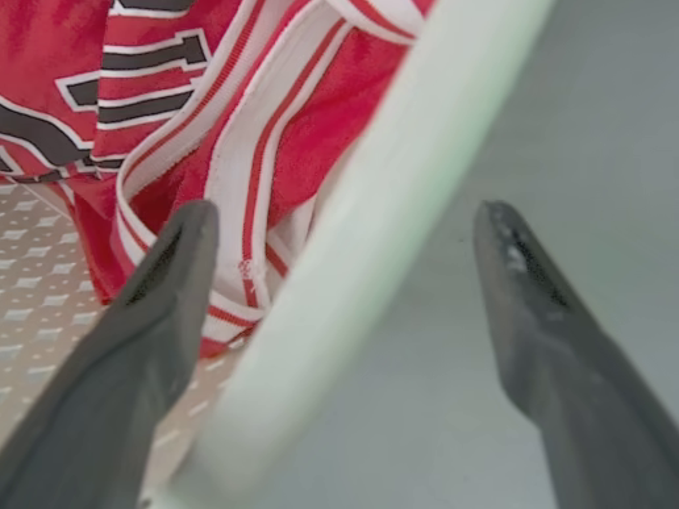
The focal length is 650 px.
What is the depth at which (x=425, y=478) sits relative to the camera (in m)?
0.276

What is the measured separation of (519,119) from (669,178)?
0.061 metres

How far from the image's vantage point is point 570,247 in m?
0.258

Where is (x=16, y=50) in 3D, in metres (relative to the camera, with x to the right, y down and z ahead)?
(-0.113, -0.071, 0.217)

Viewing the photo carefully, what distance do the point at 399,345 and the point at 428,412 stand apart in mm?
29

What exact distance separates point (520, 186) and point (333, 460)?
0.456ft

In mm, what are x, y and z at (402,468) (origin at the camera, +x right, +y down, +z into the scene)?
(26, 88, 278)

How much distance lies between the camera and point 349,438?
28.1cm

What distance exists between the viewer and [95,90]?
219 mm

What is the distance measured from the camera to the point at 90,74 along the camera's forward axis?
21.9cm

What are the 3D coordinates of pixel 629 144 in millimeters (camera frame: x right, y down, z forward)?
(112, -43, 248)

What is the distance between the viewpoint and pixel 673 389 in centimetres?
25.4

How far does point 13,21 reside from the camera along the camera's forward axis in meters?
0.214

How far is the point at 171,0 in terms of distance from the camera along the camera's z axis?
0.206 metres

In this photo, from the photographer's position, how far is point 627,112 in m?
0.246
